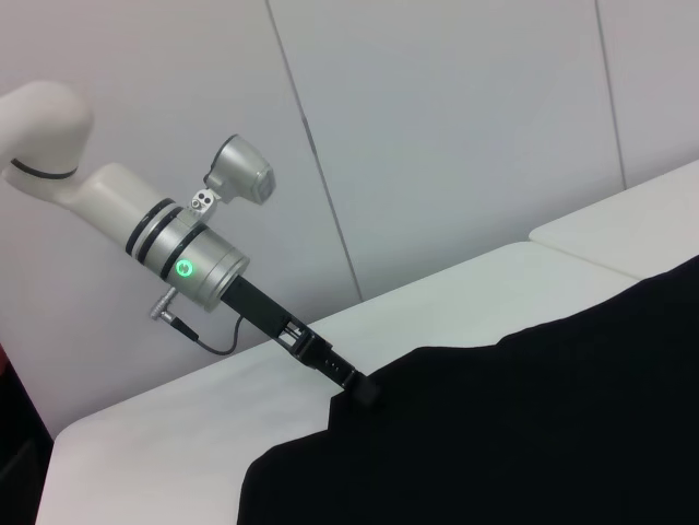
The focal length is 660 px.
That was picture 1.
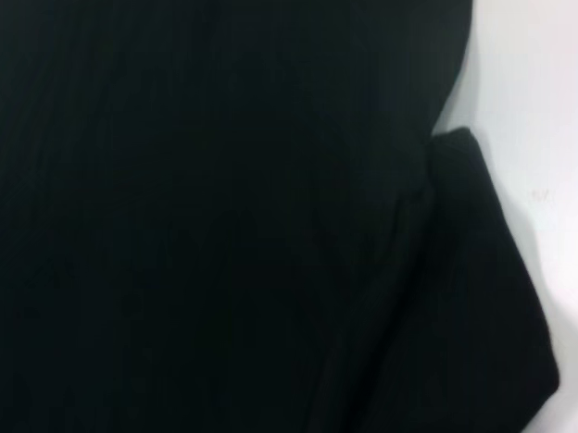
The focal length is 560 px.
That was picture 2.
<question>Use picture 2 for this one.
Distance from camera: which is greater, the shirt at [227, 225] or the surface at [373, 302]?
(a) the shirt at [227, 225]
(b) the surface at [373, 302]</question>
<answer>a</answer>
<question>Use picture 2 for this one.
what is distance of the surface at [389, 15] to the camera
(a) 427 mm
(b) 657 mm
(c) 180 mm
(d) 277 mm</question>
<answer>d</answer>
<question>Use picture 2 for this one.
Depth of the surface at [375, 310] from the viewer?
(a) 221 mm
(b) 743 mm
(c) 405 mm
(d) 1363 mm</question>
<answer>a</answer>
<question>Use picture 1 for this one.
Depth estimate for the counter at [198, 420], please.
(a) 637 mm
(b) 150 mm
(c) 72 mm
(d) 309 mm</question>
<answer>a</answer>
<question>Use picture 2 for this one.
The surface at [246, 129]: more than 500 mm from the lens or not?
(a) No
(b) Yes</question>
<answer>a</answer>
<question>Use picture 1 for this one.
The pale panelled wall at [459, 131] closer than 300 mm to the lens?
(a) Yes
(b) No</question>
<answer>b</answer>
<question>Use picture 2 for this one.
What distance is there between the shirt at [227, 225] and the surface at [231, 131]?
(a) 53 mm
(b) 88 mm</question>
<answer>a</answer>
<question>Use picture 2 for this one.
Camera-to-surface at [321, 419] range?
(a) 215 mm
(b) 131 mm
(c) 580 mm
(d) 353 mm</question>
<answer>a</answer>
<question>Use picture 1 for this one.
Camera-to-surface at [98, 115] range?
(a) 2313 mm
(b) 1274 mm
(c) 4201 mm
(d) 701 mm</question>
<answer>d</answer>
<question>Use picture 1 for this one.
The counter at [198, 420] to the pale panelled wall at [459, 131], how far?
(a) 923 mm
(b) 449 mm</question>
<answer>b</answer>
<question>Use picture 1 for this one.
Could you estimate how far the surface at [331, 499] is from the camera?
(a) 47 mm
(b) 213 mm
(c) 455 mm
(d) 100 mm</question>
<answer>c</answer>
